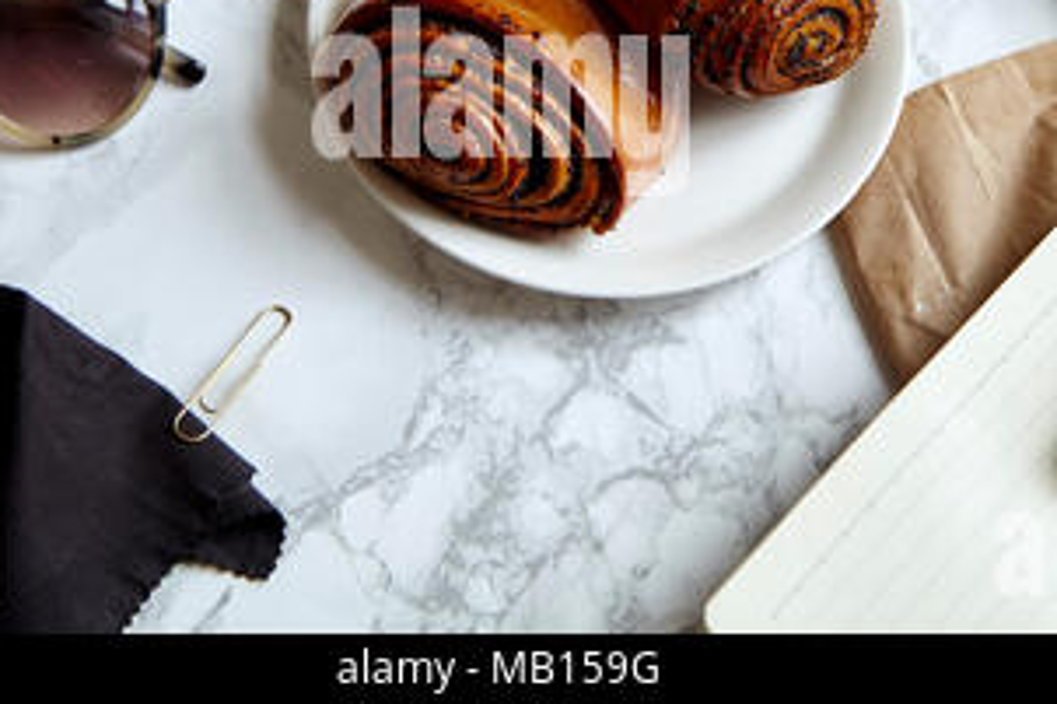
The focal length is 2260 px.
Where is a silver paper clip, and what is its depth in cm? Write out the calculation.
Position in the image: (239, 387)
Edge pixels: (180, 436), (285, 309)
Size in pixels = √((285 - 180)² + (436 - 309)²) = 165 px
Actual size ≈ 4.8 cm
Distance from the camera = focal length × actual size / size in pixels = 2260 × 4.8 / 165 = 65.7 cm
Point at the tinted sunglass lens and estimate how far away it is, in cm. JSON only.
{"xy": [61, 43], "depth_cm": 69.2}
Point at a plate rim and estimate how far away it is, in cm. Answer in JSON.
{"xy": [586, 288], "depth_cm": 64.9}
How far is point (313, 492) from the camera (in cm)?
65.6
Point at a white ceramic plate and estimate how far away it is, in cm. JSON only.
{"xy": [729, 141], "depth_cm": 67.7}
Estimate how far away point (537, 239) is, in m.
0.656
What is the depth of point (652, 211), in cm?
66.8
